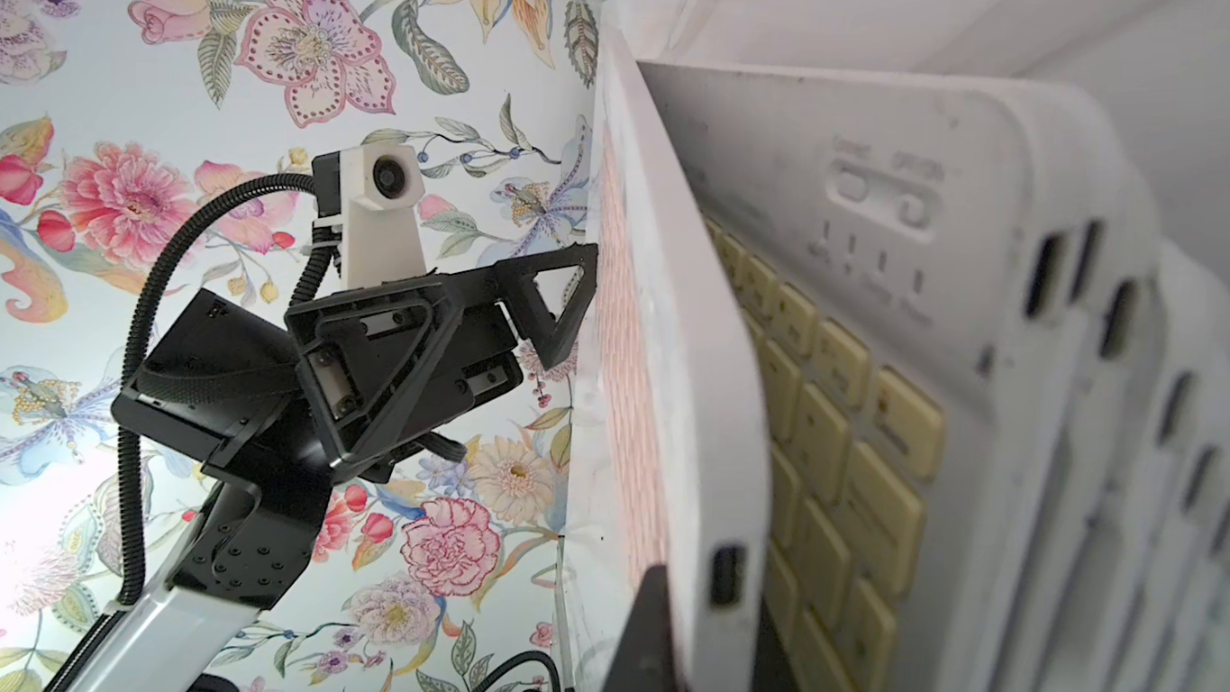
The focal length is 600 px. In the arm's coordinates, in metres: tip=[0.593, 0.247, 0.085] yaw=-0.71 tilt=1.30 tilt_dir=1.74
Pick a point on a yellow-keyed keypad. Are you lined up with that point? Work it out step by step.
Yellow-keyed keypad: pixel (832, 455)
Where the gripper would land if it went straight down: (809, 592)
Offset right in the image ~ 0.009 m
Offset up in the image ~ 0.021 m
Image right, in the arm's axes = (cos(yaw), sin(yaw)) = (cos(-0.71), sin(-0.71)) = (0.758, -0.652)
Image up, in the arm's axes = (-sin(yaw), cos(yaw)) = (0.652, 0.758)
Move = offset right * image right + offset up * image up = 0.009 * (0.758, -0.652) + 0.021 * (0.652, 0.758) = (0.021, 0.010) m
Target = tip + move = (0.593, 0.247) + (0.021, 0.010) = (0.614, 0.257) m
Distance to move = sqrt(0.021**2 + 0.010**2) = 0.023 m
Lined up (within 0.02 m)? 0.023 >= 0.02, so no
